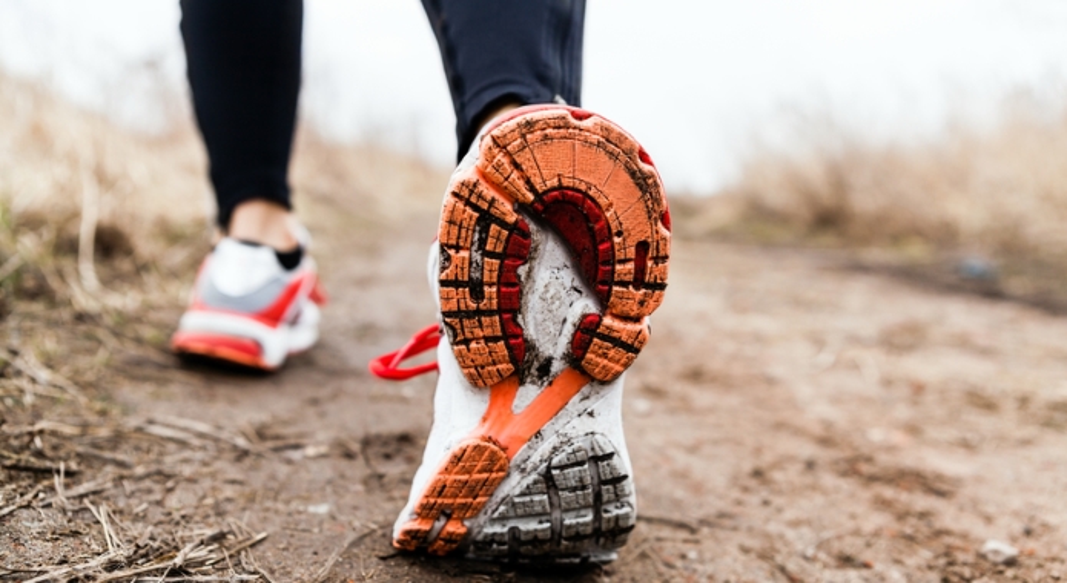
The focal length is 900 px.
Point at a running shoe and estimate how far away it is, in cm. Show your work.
Pixel: (538, 342)
Edges: (507, 560), (571, 109)
Span in the image = √((571 - 507)² + (560 - 109)²) = 456 px
Actual span ≈ 18.0 cm
Depth = focal length · actual span / span in the image = 900 · 18.0 / 456 = 35.5 cm
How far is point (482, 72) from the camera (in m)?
0.394
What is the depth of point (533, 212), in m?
0.349
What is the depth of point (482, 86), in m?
0.393
